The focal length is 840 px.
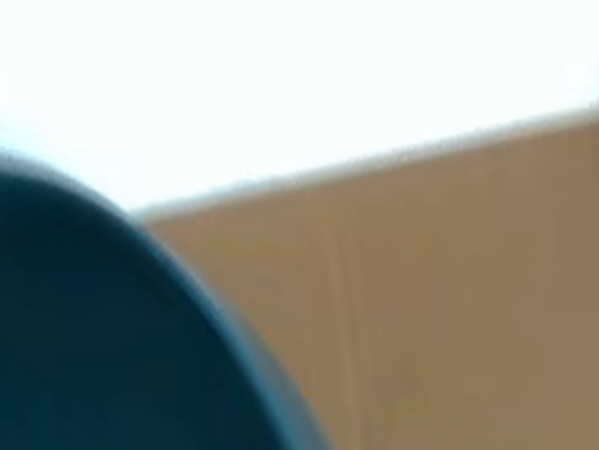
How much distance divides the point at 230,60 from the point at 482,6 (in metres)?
0.12

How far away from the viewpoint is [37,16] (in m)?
0.34

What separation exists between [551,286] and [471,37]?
16.0 centimetres

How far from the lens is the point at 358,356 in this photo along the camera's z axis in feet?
1.69

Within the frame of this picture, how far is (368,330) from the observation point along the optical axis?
0.52 m

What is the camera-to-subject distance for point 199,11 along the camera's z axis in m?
0.36

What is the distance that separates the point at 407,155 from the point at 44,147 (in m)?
0.23

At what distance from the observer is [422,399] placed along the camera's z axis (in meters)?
0.50

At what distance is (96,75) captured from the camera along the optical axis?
391 mm

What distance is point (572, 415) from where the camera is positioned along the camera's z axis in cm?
47.9

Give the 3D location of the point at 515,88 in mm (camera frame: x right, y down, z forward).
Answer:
(120, -77, 482)

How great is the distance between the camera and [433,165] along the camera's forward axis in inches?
21.00

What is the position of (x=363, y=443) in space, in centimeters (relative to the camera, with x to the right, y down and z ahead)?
(3.6, 12.8, 50.3)

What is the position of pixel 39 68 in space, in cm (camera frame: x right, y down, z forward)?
(-12.1, -7.3, 37.4)

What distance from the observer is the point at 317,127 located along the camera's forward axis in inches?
19.21
